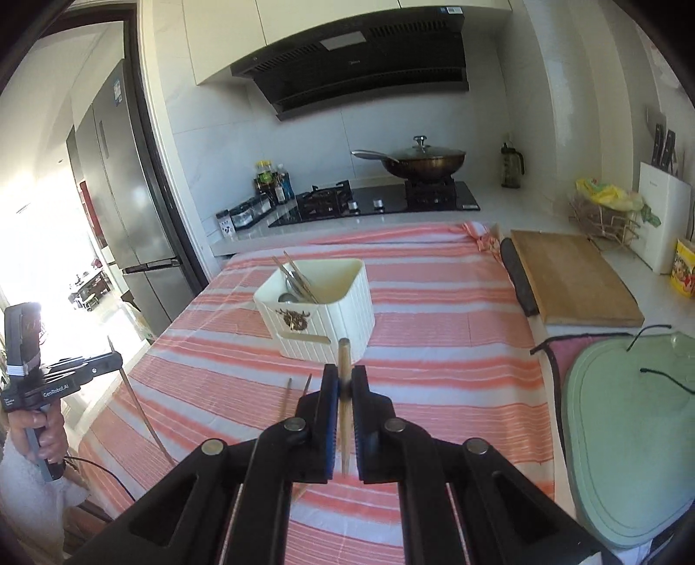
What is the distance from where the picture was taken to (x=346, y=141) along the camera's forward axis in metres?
1.126

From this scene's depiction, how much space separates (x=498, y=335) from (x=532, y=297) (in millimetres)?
85

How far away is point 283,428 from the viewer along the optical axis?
0.073 meters

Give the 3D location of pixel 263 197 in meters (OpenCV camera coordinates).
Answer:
(-0.376, -0.484, 1.153)

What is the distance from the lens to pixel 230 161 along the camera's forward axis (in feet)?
3.418

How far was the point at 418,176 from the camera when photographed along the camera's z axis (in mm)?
804

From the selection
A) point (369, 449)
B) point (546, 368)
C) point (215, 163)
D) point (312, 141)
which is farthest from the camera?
point (312, 141)

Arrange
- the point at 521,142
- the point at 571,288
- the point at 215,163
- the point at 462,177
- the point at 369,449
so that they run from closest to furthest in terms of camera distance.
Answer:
the point at 369,449 → the point at 571,288 → the point at 521,142 → the point at 215,163 → the point at 462,177

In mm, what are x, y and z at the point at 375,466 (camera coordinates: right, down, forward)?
(9, 47, 66)

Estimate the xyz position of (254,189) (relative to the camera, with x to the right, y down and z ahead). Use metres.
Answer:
(-0.454, -0.569, 1.232)

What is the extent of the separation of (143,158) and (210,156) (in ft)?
0.997

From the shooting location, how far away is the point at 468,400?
0.312m

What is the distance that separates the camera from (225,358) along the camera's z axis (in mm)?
489

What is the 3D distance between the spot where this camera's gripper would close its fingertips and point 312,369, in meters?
0.312

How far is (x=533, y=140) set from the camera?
63.6 centimetres

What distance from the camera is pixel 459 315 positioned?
0.444 metres

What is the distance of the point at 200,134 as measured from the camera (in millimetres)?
842

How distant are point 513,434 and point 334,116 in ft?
4.416

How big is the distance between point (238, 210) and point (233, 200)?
13.8 centimetres

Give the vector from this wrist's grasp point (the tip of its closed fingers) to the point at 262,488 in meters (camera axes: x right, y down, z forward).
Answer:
(-0.020, 0.006, -0.081)

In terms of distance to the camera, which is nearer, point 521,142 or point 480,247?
point 480,247

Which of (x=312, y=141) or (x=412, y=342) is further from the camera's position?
(x=312, y=141)

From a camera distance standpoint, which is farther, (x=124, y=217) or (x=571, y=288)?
(x=124, y=217)

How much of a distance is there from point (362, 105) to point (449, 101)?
0.399 m

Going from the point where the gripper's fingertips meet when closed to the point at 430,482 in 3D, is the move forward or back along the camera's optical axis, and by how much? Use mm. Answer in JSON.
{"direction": "back", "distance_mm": 79}

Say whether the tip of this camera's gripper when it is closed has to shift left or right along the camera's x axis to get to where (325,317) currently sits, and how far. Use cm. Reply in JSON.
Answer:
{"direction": "left", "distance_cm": 2.5}

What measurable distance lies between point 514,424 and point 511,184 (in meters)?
1.034
